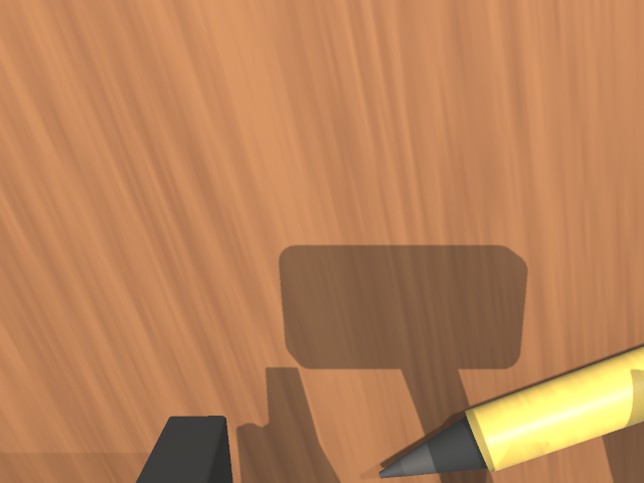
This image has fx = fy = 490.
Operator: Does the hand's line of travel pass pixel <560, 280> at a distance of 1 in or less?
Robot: no
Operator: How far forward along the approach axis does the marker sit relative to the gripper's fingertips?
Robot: 1.8 in
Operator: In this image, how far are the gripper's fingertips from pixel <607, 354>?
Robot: 3.5 in
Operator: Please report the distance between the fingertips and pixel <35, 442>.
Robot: 6.0 in
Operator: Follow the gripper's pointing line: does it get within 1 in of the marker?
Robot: no
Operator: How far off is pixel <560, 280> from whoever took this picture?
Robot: 5.7 in
